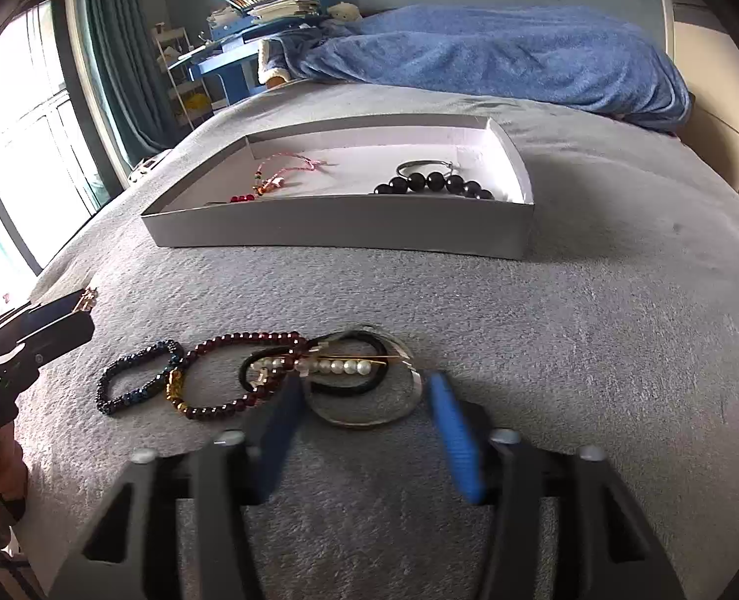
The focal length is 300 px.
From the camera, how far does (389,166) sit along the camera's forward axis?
0.26 m

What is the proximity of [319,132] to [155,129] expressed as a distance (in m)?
1.92

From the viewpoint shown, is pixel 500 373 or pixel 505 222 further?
pixel 505 222

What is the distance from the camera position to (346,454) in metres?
0.10

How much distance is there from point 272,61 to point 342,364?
1.06 meters

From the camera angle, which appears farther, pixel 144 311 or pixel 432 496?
pixel 144 311

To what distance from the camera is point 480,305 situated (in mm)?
140

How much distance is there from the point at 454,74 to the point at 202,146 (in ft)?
2.21

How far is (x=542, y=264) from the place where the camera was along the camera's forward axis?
0.505 ft

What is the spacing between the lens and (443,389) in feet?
0.33

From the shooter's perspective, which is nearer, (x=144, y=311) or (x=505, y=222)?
(x=505, y=222)

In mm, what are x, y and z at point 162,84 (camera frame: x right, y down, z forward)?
(-1348, -1432, 1258)

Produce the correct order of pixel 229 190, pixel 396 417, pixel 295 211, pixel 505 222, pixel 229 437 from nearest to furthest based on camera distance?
pixel 229 437
pixel 396 417
pixel 505 222
pixel 295 211
pixel 229 190

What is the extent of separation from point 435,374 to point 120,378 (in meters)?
0.18

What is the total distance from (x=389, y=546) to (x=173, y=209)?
11.77 inches

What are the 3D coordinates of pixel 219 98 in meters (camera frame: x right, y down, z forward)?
(-1.018, -1.390, 1.556)

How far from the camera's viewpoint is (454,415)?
3.41 inches

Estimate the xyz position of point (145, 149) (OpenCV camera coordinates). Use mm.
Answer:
(-1374, -944, 1324)

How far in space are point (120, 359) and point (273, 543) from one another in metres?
0.14

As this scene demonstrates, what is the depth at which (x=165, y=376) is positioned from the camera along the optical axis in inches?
5.03

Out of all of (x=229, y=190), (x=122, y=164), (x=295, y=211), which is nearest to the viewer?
(x=295, y=211)

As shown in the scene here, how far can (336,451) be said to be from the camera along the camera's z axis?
10.1 cm

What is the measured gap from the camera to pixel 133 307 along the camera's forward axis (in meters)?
0.18
